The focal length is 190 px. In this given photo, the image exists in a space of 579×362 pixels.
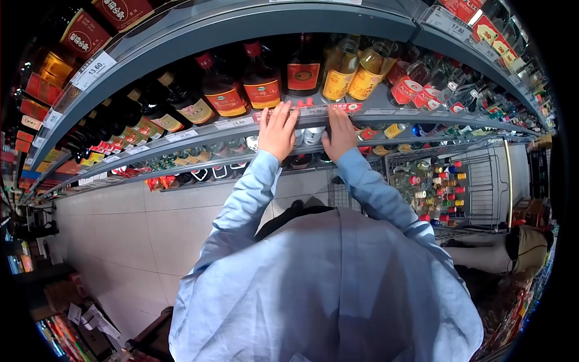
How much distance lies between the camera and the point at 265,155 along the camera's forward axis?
0.424m

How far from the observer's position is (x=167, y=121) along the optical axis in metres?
0.393

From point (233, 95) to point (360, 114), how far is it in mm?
336

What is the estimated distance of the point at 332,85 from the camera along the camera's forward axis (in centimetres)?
38.7

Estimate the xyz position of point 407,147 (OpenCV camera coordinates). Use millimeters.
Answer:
(836, -208, 995)

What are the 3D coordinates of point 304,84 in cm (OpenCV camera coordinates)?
(6.4, -23.9, 42.4)

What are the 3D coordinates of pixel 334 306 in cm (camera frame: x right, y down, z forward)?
(6.1, 14.0, 16.2)

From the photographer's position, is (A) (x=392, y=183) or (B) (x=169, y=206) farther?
(B) (x=169, y=206)

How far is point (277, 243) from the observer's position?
21.8 centimetres

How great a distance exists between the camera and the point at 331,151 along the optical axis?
0.415 m

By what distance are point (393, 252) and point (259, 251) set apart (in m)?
0.170

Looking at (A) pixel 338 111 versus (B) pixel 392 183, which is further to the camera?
(B) pixel 392 183

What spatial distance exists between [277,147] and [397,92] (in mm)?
381

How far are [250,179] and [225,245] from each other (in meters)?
0.163

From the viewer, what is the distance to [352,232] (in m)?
0.236

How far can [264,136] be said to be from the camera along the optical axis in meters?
0.426

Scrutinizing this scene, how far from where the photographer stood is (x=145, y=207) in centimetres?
134.2

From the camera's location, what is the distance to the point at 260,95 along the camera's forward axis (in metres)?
0.392

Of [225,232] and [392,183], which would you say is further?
[392,183]

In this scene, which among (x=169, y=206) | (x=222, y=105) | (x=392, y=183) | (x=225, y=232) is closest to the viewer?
(x=225, y=232)

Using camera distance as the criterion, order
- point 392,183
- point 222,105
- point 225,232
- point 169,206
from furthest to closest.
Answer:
point 169,206
point 392,183
point 222,105
point 225,232

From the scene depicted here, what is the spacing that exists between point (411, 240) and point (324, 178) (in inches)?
42.86

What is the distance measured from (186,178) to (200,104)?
32.14 inches
